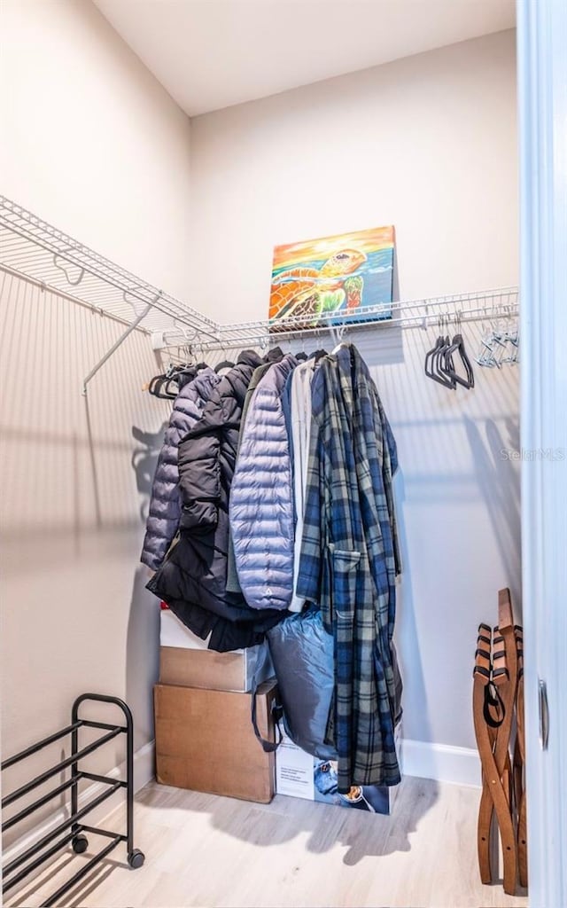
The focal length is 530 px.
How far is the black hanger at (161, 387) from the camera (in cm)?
197.1
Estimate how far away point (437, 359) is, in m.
1.885
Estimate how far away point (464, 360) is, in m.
1.860
